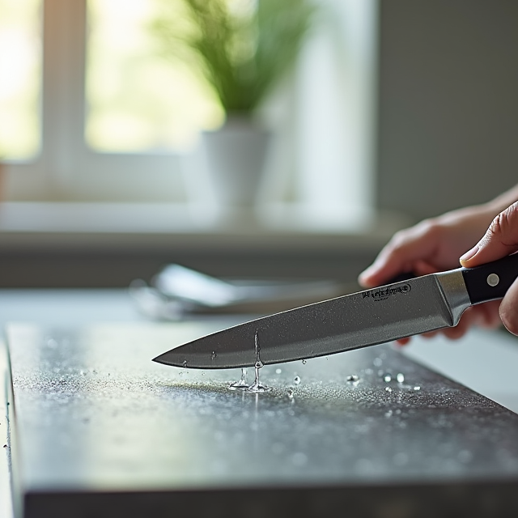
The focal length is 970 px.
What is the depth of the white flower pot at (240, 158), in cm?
224.8
